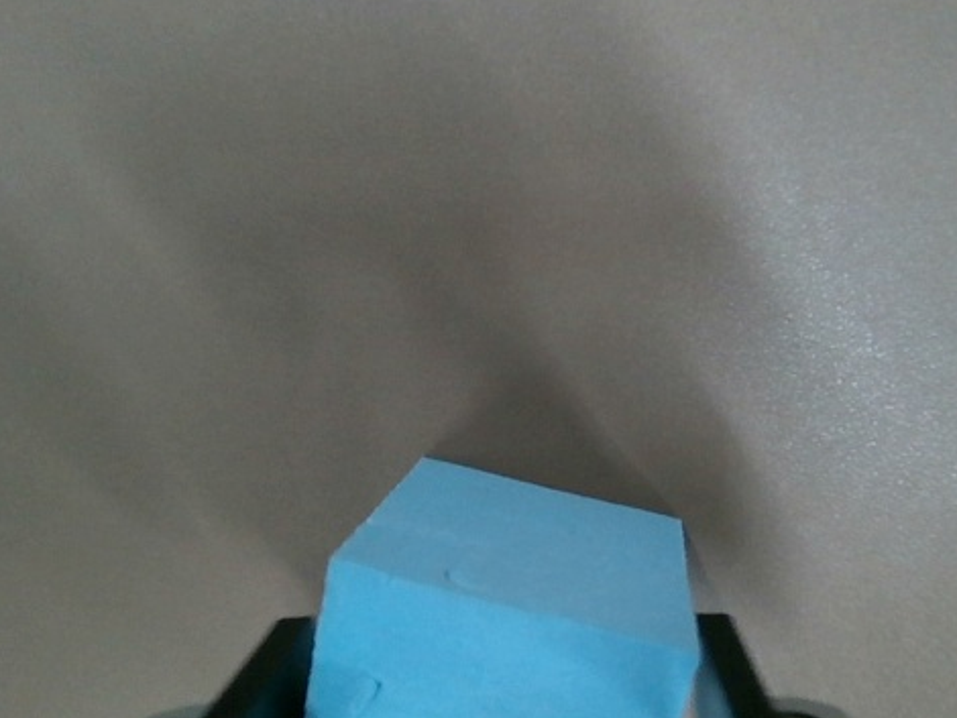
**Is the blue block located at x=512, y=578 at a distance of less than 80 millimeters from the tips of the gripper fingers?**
yep

